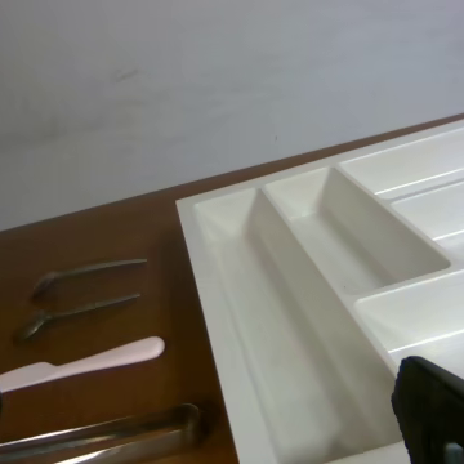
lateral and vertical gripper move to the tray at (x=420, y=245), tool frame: Right 163 millimeters, down 72 millimeters.
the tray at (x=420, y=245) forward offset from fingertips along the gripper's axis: 202 millimeters.
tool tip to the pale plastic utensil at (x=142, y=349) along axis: 195 millimeters.
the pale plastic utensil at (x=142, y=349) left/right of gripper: Left.
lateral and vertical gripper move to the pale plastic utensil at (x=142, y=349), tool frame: Left 47 millimeters, down 165 millimeters.
